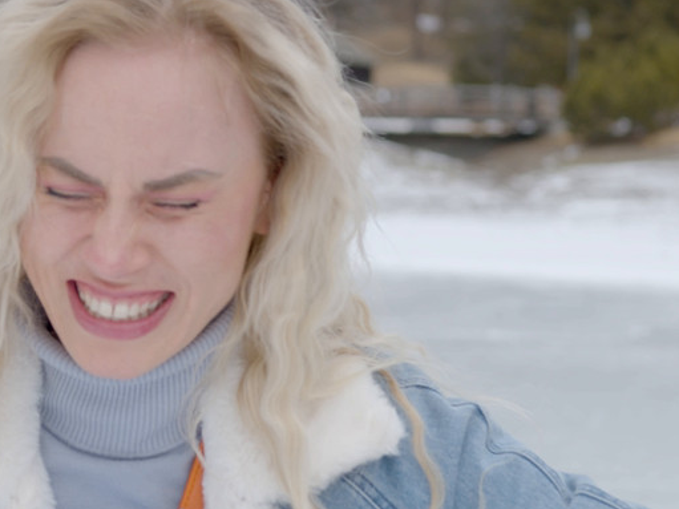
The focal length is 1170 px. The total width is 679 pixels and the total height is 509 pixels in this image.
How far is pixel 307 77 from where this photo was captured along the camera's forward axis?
1.11 meters

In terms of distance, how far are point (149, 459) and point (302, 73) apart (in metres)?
0.42

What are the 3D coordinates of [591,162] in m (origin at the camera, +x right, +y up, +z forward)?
(3.29, 1.20, 15.56)

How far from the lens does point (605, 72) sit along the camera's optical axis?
1747 centimetres

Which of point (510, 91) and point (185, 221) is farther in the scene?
point (510, 91)

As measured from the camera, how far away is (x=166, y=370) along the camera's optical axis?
3.77ft

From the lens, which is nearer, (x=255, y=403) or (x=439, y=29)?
(x=255, y=403)

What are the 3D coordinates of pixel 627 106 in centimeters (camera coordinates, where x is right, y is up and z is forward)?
(393, 202, 1635)

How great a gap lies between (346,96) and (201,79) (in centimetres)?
20

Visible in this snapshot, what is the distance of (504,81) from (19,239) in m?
20.0

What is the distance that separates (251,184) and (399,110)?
19.1 meters

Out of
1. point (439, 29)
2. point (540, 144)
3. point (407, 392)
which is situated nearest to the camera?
point (407, 392)

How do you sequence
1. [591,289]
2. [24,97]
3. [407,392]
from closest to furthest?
[24,97] < [407,392] < [591,289]

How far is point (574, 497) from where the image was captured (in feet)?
3.92

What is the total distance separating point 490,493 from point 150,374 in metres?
0.36

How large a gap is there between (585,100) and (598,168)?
2346 millimetres

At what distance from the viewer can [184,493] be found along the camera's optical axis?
118cm

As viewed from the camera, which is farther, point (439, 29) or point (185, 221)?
point (439, 29)

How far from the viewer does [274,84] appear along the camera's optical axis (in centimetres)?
110

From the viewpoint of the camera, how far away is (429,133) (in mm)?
18341

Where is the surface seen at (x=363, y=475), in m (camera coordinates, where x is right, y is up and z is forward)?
(0.02, -0.22, 1.17)

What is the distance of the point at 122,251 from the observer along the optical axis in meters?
1.05

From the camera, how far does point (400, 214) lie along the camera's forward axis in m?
9.87
